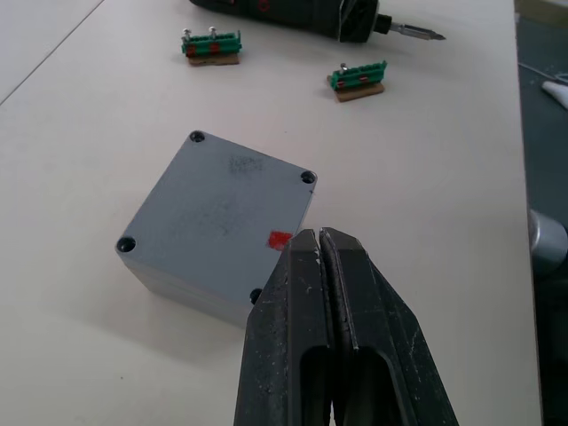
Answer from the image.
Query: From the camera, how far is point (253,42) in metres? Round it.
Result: around 0.31m
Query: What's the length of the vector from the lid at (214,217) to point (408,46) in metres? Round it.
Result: around 0.29m
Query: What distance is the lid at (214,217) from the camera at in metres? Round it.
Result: around 0.16m
